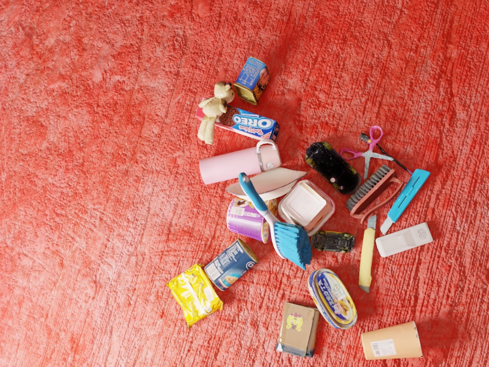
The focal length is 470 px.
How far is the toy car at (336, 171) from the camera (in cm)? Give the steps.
Endpoints: (310, 145), (355, 190)
Physical span ≈ 15.4 cm
Span in pixels = √((355 - 310)² + (190 - 145)²) = 64 px
Depth = focal length × physical span / span in pixels = 470 × 15.4 / 64 = 113.1 cm
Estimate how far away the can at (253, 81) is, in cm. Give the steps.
Endpoints: (262, 61), (242, 99)
Physical span ≈ 10.6 cm
Span in pixels = √((262 - 242)² + (99 - 61)²) = 43 px
Depth = focal length × physical span / span in pixels = 470 × 10.6 / 43 = 115.9 cm
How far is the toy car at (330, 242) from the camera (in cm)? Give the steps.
Endpoints: (311, 239), (354, 242)
Physical span ≈ 10.4 cm
Span in pixels = √((354 - 311)² + (242 - 239)²) = 43 px
Depth = focal length × physical span / span in pixels = 470 × 10.4 / 43 = 113.7 cm
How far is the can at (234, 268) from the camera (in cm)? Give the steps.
Endpoints: (212, 281), (250, 248)
Physical span ≈ 12.1 cm
Span in pixels = √((250 - 212)² + (281 - 248)²) = 50 px
Depth = focal length × physical span / span in pixels = 470 × 12.1 / 50 = 113.7 cm
